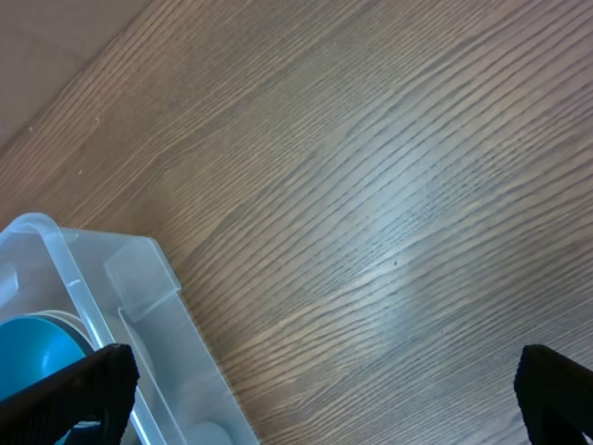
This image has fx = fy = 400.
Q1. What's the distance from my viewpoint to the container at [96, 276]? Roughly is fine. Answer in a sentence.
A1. Judging by eye, the container at [96, 276] is 334 mm from the camera.

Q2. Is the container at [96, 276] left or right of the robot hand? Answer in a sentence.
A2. The lateral correction needed for the container at [96, 276] is to the left.

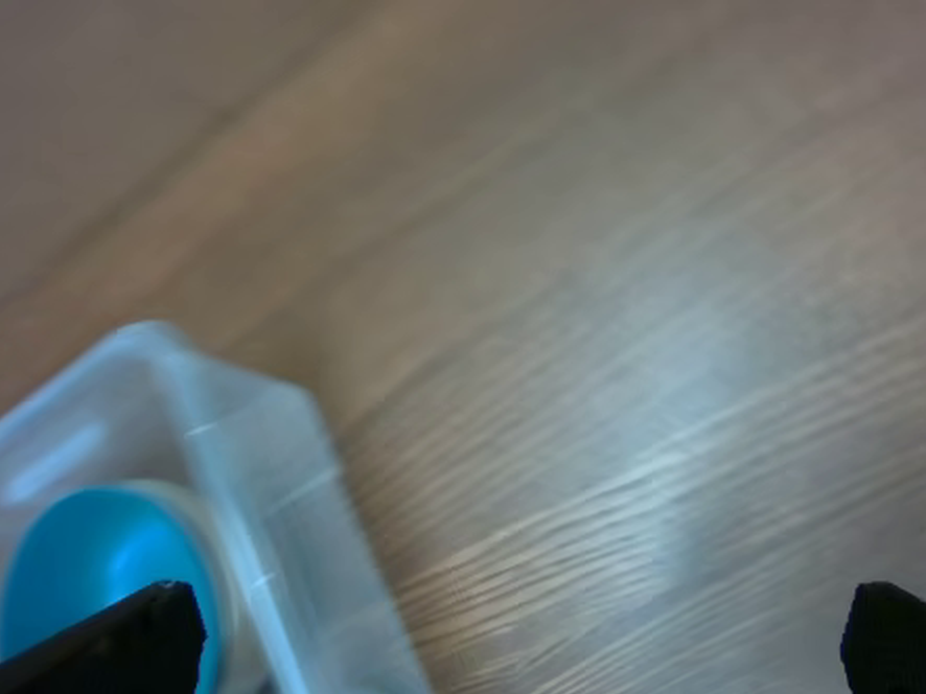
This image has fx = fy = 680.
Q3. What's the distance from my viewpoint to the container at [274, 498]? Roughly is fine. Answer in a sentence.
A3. Judging by eye, the container at [274, 498] is 459 mm from the camera.

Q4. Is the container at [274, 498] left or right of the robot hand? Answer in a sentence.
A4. The lateral correction needed for the container at [274, 498] is to the left.

